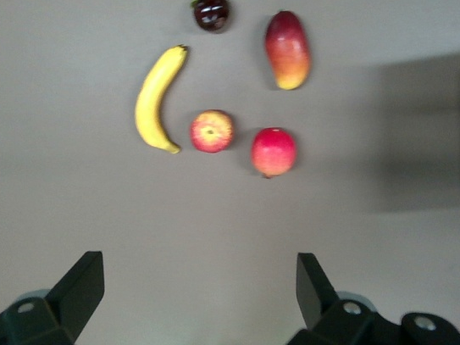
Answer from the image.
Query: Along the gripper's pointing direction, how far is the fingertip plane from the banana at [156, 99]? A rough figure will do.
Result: Roughly 42 centimeters ahead of the tips.
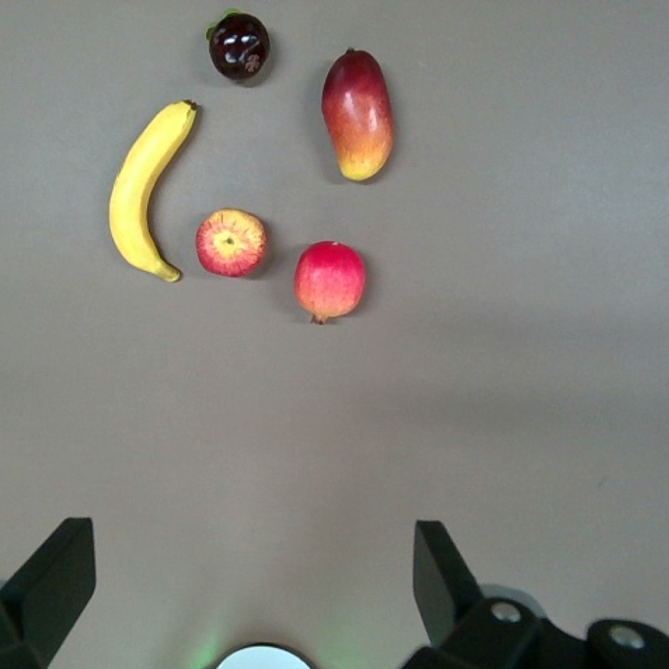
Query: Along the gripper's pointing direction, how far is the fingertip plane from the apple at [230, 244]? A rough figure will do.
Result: Roughly 40 centimeters ahead of the tips.
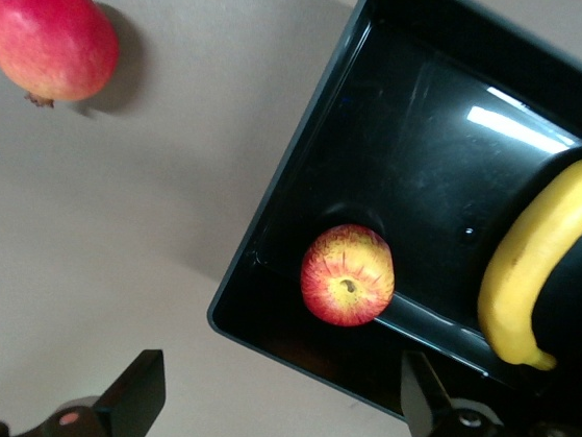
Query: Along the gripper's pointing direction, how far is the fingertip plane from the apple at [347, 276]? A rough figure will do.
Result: Roughly 12 centimeters ahead of the tips.
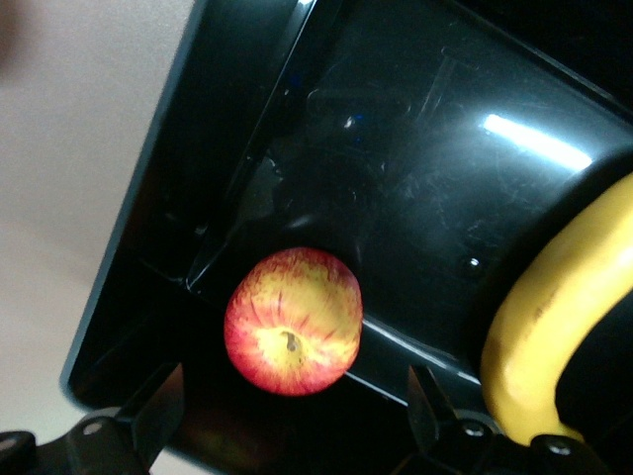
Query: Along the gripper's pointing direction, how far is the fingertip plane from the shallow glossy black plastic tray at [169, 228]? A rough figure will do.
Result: Roughly 2 centimeters ahead of the tips.
